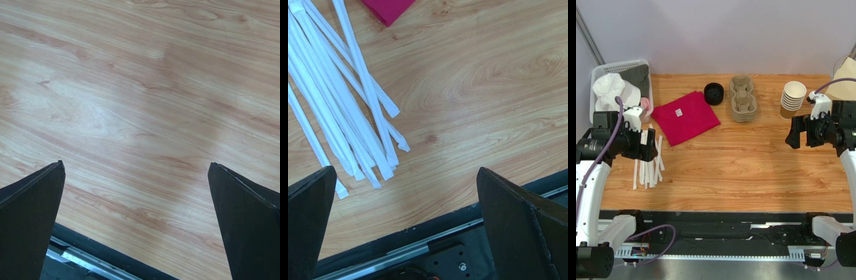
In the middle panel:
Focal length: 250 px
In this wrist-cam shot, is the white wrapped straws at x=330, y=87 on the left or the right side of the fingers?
Easy: left.
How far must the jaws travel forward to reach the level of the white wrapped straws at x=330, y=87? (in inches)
Roughly 6.8 in ahead of the tips.
